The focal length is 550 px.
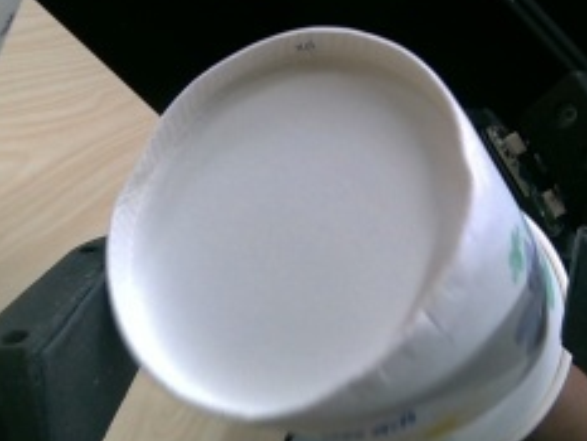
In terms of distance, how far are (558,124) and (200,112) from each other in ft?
0.495

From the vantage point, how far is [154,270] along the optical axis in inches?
3.56

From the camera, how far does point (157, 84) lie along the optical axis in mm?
1071

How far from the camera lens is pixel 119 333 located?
8.5cm

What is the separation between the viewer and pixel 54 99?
1.388ft

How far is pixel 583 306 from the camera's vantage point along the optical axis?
8.8 cm

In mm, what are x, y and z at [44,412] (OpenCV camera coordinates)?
(-29, 22, 63)

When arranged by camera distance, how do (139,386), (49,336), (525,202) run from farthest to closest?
(139,386) → (525,202) → (49,336)

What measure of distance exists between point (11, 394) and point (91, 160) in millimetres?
366

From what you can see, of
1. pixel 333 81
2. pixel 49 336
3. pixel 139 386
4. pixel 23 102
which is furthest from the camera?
pixel 23 102

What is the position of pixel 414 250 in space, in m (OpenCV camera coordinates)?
(0.016, 0.004, 0.073)

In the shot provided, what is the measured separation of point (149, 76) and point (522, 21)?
68.9 cm

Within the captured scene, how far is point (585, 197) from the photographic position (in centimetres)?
18.9

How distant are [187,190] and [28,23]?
0.468 metres

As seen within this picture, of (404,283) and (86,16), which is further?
(86,16)

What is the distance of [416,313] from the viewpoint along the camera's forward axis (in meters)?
0.078

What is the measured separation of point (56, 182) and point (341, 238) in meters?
0.324

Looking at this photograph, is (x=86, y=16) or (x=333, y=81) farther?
(x=86, y=16)

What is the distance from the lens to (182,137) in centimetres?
9.2

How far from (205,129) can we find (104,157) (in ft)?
1.163

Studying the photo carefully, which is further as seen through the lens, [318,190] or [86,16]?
[86,16]

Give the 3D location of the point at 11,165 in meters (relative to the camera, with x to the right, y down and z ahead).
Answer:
(-0.173, -0.034, 0.339)

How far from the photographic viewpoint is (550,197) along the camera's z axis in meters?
0.198
